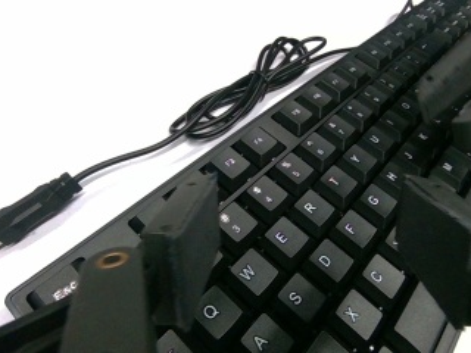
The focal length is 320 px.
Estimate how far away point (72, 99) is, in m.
0.182
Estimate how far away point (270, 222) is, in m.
0.134
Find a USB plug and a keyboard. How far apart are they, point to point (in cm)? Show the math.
USB plug: pixel (19, 216), depth ≈ 12.8 cm
Keyboard: pixel (314, 290), depth ≈ 11.8 cm
Difference across the image ≈ 12.1 cm
Depth difference = 12.8 - 11.8 = 1.0 cm
Distance = √(difference across the image² + depth difference²) = √(12.1² + 1.0²) = 12.1 cm
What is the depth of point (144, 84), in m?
0.198
